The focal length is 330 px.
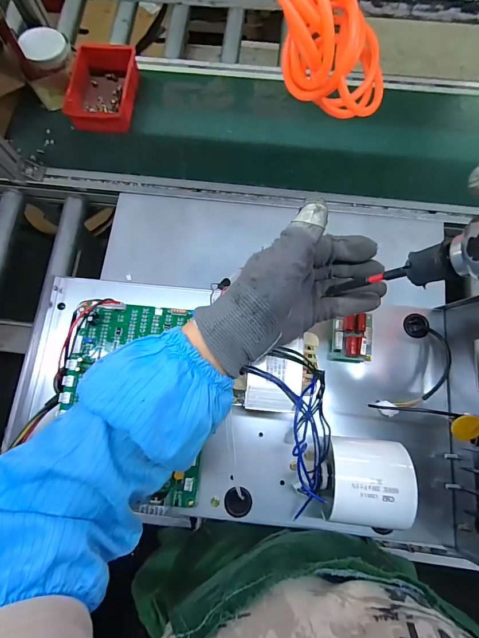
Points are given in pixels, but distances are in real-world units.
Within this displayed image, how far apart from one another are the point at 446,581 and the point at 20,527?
2.098 ft

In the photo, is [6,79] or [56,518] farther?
[6,79]

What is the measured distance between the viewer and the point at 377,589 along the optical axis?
217 mm

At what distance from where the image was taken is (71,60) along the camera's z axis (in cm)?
73.4

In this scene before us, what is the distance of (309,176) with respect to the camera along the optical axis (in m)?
0.760

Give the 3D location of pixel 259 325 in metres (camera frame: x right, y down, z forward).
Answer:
(0.015, 0.005, 0.238)

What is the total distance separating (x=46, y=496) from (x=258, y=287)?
195mm

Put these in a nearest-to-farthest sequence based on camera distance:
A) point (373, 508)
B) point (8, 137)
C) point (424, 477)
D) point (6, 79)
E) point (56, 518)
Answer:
point (56, 518), point (373, 508), point (424, 477), point (6, 79), point (8, 137)

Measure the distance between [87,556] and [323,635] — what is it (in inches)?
5.71

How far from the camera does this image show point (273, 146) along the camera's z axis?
2.494ft

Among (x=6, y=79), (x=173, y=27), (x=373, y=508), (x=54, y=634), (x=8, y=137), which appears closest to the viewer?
(x=54, y=634)

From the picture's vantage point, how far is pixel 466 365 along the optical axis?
1.239ft

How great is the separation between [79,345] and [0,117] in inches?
26.99

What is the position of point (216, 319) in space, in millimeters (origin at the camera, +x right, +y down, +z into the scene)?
(-17, 1, 241)

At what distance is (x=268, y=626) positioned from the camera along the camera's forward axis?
18.9 centimetres

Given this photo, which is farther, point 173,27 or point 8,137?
point 173,27

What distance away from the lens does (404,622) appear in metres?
0.193

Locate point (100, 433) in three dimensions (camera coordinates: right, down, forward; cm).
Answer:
(-9.2, 7.6, 22.1)

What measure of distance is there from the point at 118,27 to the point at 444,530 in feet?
3.971

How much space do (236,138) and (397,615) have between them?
0.832 m

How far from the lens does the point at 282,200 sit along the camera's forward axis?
729 millimetres

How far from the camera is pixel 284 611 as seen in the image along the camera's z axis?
0.195 metres

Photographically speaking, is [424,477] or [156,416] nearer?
[156,416]
